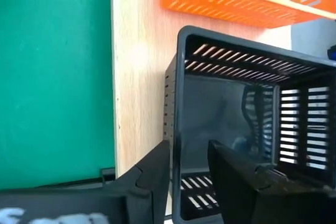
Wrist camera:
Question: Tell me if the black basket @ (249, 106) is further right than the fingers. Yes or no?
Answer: Yes

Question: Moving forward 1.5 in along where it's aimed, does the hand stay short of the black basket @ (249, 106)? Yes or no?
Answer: Yes

